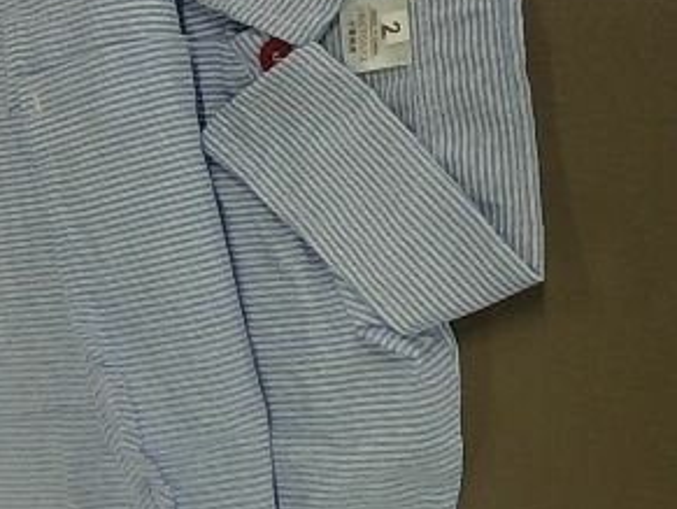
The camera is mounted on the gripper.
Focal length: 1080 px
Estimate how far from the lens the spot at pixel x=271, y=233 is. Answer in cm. Approximately 34.9 cm
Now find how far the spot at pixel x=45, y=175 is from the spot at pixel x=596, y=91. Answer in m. Approximately 0.190 m
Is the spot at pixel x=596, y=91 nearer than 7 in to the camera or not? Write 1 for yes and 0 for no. 0
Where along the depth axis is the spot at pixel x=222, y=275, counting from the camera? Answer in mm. Approximately 350 mm
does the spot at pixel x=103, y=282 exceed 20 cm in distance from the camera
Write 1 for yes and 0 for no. 1
